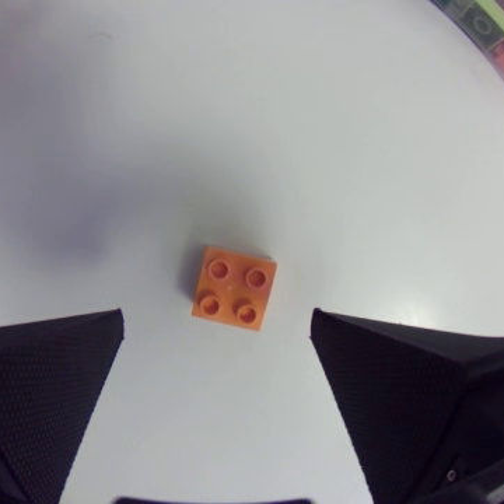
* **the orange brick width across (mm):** 33
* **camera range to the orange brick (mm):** 135
